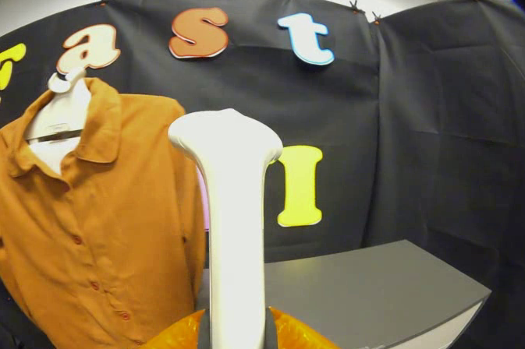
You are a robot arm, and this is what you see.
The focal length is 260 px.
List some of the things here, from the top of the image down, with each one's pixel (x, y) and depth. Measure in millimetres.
yellow letter: [93, 46]; 593 mm
white clothes hanger: [64, 117]; 324 mm
yellow letter: [299, 163]; 828 mm

